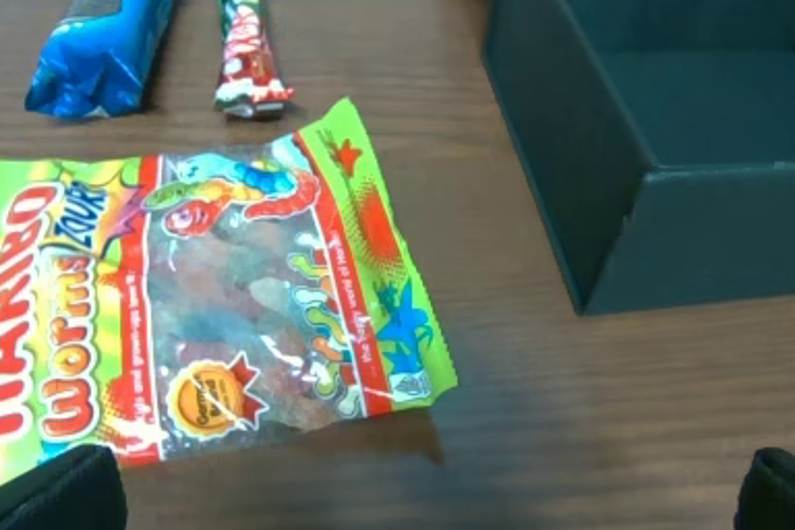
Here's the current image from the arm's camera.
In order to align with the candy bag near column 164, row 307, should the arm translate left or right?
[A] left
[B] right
A
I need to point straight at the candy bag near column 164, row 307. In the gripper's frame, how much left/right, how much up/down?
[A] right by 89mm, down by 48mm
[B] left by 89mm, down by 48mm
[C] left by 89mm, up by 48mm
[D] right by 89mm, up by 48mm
B
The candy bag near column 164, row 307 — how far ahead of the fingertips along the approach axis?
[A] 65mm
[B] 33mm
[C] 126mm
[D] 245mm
C
